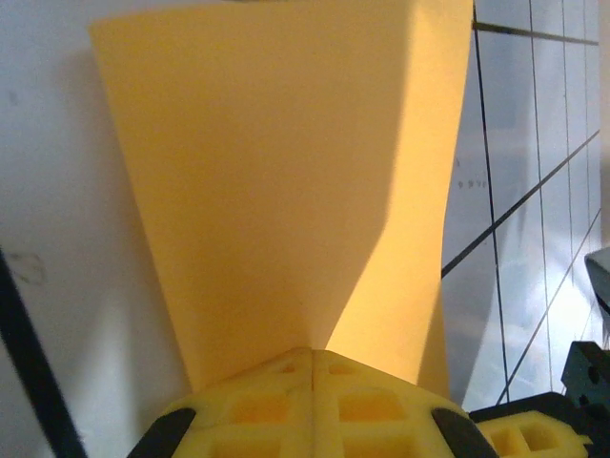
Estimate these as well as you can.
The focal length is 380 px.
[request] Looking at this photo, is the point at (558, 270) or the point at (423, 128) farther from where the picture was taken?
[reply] the point at (558, 270)
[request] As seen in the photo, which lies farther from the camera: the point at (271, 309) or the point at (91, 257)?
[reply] the point at (271, 309)
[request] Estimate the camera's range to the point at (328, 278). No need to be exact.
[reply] approximately 99 millimeters
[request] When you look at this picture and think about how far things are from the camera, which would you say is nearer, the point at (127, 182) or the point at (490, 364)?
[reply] the point at (127, 182)
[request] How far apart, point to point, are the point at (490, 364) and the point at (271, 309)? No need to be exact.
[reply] approximately 168 millimeters
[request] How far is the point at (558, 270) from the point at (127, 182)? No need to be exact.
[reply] approximately 351 millimeters
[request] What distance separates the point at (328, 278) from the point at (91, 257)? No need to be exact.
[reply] approximately 56 millimeters
